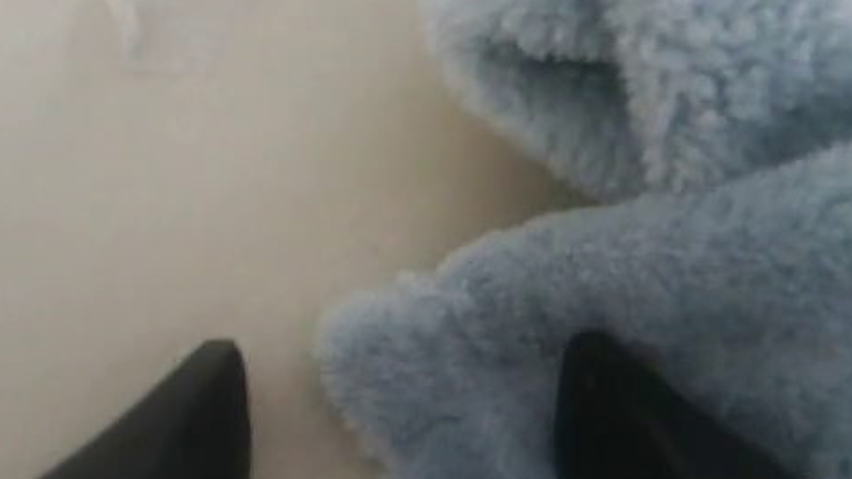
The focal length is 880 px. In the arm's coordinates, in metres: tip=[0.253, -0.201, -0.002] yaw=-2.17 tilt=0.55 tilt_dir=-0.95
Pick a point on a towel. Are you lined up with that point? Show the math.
Towel: at (717, 13)
Where the gripper would land: (408, 438)
Error right in the image ~ 0.019 m
Error up in the image ~ 0.045 m
Image right, in the arm's axes = (cos(yaw), sin(yaw)) = (cos(-2.17), sin(-2.17)) = (-0.564, -0.826)
Image up, in the arm's axes = (-sin(yaw), cos(yaw)) = (0.826, -0.564)
Move = error right * image right + error up * image up = 0.019 * (-0.564, -0.826) + 0.045 * (0.826, -0.564) = (0.026, -0.041) m
New position = tip + move = (0.253, -0.201) + (0.026, -0.041) = (0.279, -0.242) m
Length of the move = sqrt(0.026**2 + (-0.041)**2) = 0.049 m
Lined up (within 0.02 m)? 0.049 >= 0.02, so no
